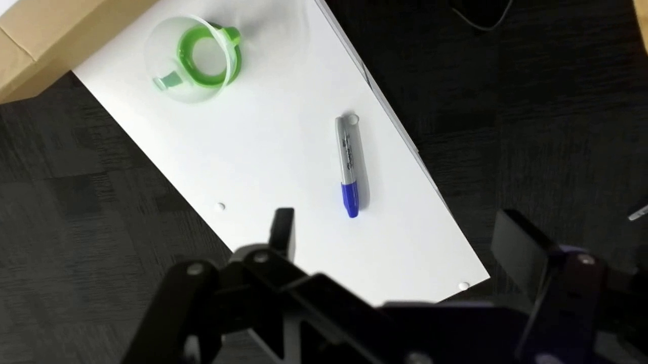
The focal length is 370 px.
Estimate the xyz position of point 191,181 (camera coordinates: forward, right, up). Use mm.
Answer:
(511, -185, 3)

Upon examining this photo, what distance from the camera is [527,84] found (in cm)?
99.0

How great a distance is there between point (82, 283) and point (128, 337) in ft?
0.95

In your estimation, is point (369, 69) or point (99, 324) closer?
point (369, 69)

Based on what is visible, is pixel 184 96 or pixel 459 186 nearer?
pixel 184 96

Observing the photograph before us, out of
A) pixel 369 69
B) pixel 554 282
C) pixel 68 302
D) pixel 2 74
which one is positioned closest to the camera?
pixel 554 282

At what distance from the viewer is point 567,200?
1104 millimetres

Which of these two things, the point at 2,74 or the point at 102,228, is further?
the point at 102,228

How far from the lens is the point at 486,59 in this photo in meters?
0.97

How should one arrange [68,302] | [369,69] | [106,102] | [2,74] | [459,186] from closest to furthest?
[2,74] → [106,102] → [369,69] → [459,186] → [68,302]

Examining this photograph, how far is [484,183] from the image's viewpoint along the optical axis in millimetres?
1104

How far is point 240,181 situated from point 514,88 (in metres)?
0.83

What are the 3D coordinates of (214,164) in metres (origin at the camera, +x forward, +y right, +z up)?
(0.501, -0.150, 0.025)

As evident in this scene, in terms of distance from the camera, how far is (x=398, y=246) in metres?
0.53

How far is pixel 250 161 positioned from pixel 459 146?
0.75 meters

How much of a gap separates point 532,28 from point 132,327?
5.554ft

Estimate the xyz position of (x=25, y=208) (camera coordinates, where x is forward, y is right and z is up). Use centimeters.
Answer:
(128.6, -104.2, -8.8)

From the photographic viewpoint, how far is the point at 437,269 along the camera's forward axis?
21.15 inches

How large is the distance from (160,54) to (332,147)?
22.7 centimetres

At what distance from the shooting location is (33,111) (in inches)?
45.37

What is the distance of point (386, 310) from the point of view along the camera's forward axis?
95 millimetres

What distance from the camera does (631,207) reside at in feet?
3.61

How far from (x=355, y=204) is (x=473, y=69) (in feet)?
2.28
